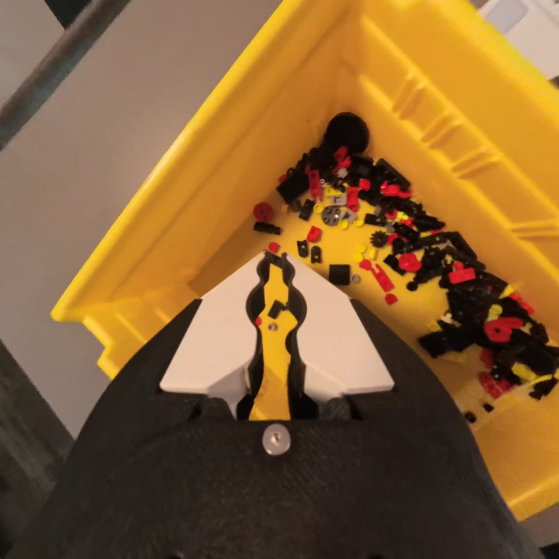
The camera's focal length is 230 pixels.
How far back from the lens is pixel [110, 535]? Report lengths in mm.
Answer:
38
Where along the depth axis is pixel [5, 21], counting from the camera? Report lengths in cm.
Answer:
21.1
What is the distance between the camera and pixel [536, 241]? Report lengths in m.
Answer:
0.123
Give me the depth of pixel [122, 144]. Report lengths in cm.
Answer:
21.0
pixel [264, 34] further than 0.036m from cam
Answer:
yes
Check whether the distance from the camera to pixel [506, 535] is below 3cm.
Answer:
no
